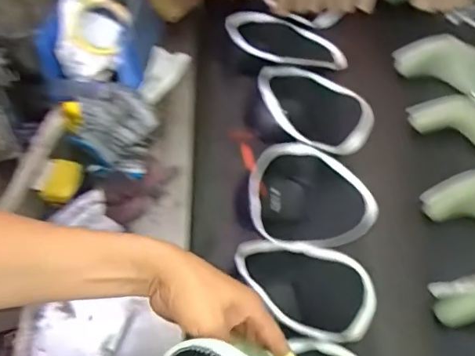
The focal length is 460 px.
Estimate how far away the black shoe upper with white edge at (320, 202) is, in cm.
79.3
